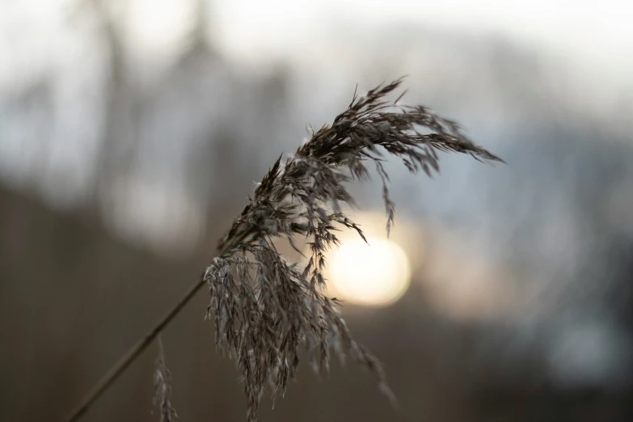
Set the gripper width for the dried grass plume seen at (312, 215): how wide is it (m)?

Around 0.138 meters.

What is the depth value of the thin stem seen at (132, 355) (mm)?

Around 356 millimeters.

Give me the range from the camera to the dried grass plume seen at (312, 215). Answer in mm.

Around 334 millimeters.

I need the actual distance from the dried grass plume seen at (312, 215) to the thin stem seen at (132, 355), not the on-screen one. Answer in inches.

Around 5.3 inches.

